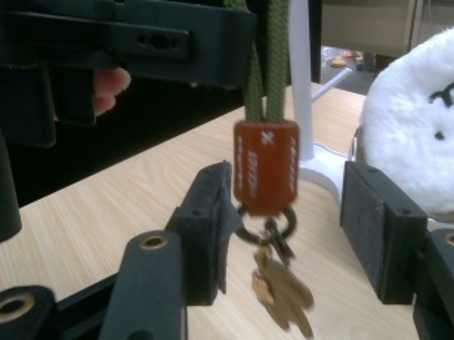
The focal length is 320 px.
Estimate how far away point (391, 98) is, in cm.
24.2
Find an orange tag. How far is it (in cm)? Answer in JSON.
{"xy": [266, 139], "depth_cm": 11.4}
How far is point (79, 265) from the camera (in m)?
0.294
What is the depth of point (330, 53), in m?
2.773
